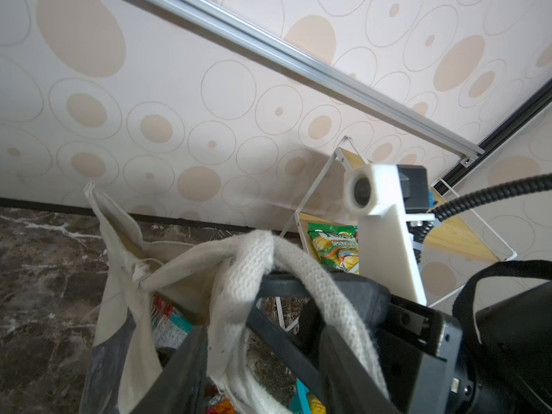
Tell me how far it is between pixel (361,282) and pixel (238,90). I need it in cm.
Close to 41.4 cm.
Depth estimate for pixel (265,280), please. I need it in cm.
About 12.3 cm.
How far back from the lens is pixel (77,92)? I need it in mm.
Estimated at 365 mm.
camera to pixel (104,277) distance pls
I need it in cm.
Around 41.6 cm.
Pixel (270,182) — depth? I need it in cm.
The depth is 63.2 cm.
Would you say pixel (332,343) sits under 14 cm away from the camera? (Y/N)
Y
